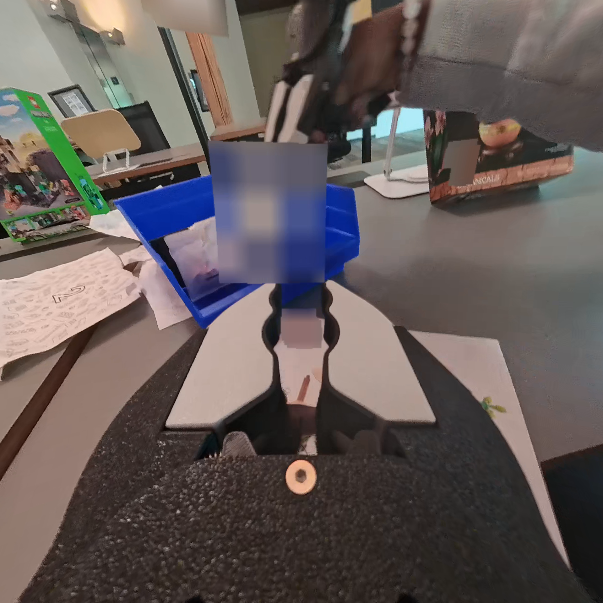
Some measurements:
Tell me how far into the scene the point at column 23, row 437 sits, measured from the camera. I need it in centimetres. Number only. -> 22.0
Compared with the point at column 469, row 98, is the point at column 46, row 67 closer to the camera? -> nope
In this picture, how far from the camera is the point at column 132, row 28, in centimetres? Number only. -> 460.1
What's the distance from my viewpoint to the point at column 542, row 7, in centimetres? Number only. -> 18.2
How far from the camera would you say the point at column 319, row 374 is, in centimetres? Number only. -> 22.1
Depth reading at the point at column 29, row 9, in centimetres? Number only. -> 292.9
